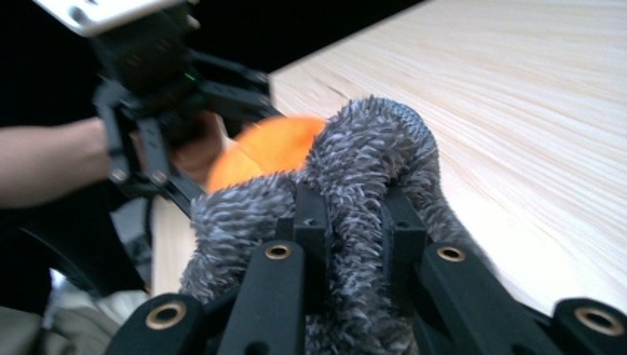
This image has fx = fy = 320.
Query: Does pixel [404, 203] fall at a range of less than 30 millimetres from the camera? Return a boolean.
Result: false
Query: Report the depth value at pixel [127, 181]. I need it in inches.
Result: Somewhere near 6.8 inches.
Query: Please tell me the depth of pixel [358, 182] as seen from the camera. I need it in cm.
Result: Looks like 8.5 centimetres.
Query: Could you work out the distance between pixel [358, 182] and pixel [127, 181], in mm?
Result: The distance is about 141 millimetres.
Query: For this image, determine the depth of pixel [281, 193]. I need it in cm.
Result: Maybe 8.9 centimetres.
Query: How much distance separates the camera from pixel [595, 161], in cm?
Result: Close to 22.2 centimetres.
